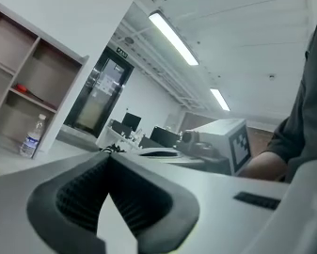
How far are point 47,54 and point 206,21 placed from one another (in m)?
2.143

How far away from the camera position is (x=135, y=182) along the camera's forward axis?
0.289ft

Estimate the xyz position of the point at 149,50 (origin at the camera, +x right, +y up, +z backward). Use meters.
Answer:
(-0.107, 1.658, -2.867)

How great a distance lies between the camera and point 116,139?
12.593ft

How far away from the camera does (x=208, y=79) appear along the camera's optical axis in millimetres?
3567

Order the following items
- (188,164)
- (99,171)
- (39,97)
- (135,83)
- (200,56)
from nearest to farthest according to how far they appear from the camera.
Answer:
(99,171), (188,164), (39,97), (200,56), (135,83)

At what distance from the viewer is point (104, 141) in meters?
3.852

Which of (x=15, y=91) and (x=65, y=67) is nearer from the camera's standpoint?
(x=15, y=91)

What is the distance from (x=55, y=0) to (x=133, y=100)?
3827mm

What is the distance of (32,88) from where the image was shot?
48.8 centimetres

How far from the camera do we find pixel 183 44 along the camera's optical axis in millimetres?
1874

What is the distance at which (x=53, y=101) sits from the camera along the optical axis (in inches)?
22.73

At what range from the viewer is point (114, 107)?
3823 mm

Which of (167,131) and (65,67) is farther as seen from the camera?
(167,131)

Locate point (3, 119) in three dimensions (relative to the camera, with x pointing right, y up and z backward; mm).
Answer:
(-719, -18, -427)

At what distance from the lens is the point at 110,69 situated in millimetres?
3394

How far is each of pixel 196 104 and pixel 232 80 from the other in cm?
221.4

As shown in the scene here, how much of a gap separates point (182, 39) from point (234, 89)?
2.484 m

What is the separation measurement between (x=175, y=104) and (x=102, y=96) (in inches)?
116.62

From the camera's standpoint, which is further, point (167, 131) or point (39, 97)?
point (167, 131)

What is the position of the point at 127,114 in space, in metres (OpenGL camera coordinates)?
(-0.796, 0.317, -3.710)

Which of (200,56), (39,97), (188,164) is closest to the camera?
(188,164)

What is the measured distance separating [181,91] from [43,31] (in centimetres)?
467.4
